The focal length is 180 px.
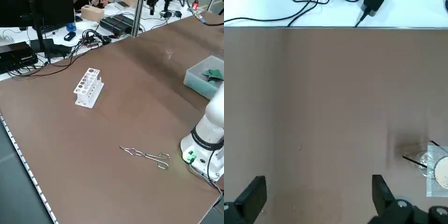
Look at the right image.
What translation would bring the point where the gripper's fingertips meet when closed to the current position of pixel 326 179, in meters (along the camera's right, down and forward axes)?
(-0.016, 0.155, 0.410)

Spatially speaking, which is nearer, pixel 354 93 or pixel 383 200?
pixel 383 200

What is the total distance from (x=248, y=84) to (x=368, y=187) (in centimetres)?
50.1

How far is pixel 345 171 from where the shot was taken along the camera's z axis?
0.567 meters

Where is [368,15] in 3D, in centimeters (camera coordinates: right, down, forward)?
(10.4, -31.0, 58.1)

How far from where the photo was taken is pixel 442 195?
45.1cm

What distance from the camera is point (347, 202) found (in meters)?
0.567

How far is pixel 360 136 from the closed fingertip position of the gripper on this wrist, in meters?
0.425

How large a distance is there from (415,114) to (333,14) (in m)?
0.412

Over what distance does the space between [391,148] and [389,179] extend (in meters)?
0.098

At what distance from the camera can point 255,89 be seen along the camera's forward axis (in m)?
0.558

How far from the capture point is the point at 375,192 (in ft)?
0.416

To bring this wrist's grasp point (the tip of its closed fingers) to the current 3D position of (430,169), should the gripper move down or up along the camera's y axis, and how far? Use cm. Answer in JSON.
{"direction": "down", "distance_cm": 8.9}

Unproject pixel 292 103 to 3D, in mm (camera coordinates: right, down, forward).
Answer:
(-138, -26, 562)

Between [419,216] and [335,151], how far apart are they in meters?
0.480

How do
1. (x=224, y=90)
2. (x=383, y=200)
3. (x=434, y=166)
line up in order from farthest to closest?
(x=224, y=90) → (x=434, y=166) → (x=383, y=200)

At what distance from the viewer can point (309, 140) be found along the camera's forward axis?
563mm

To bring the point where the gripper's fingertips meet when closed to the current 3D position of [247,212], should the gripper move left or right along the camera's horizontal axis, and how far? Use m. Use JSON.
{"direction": "left", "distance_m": 0.040}

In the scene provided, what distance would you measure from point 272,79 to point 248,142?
213mm

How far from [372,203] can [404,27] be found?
570 mm

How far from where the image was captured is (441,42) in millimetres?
585

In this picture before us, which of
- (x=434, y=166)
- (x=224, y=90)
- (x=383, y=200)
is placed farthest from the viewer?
(x=224, y=90)

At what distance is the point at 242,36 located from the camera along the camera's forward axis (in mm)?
558

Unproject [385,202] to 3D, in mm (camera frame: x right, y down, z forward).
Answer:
(29, 53, 105)

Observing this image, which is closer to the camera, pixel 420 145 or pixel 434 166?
pixel 434 166

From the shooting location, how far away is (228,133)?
55.2 centimetres

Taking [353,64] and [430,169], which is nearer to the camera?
[430,169]
